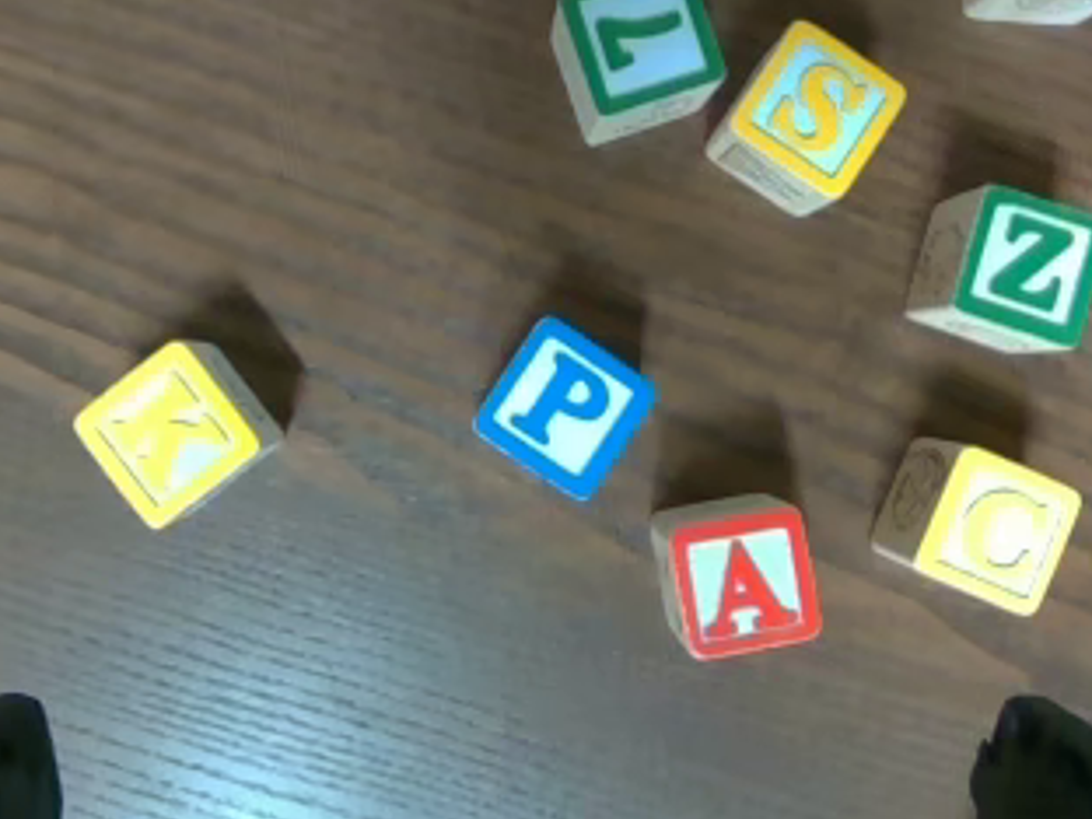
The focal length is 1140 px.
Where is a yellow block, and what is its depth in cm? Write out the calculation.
Position in the image: (1002, 519)
Opposite edges: (973, 592), (1025, 466)
Apparent size = √((1025 − 973)² + (592 − 466)²) = 136 px
Actual size ≈ 3.0 cm
Distance from the camera = focal length × actual size / apparent size = 1140 × 3.0 / 136 = 25.1 cm
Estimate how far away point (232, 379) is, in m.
0.262
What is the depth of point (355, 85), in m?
0.277
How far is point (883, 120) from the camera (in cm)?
24.9
